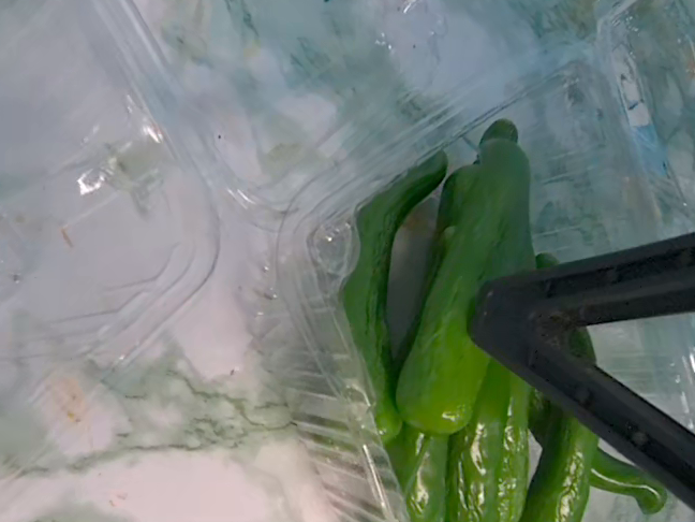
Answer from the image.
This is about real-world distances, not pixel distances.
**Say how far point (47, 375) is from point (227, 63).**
~3.9 in

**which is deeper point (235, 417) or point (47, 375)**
point (235, 417)

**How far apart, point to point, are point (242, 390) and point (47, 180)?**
~3.0 in

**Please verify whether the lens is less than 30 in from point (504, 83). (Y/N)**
Y

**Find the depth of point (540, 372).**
~6.9 in

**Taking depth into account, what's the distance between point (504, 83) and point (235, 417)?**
~6.3 in

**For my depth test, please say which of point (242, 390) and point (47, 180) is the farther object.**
point (242, 390)

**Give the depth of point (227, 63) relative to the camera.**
~8.5 in

